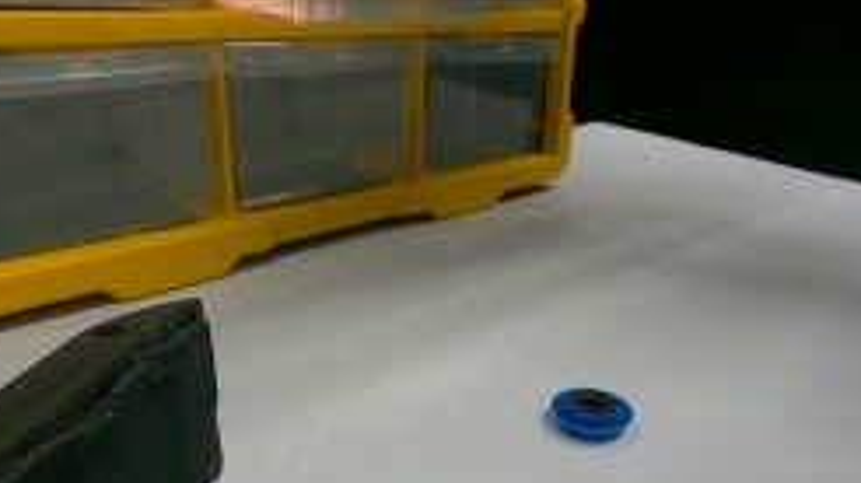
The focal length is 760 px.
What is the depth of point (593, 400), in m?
0.275
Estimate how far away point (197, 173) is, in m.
0.351
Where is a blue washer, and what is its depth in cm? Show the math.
Position in the image: (589, 411)
Opposite edges: (554, 416), (631, 416)
Span in pixels = 631 - 554 = 77 px
Real span ~ 2.7 cm
Depth = focal length * real span / span in pixels = 760 * 2.7 / 77 = 26.6 cm
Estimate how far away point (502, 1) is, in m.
0.461
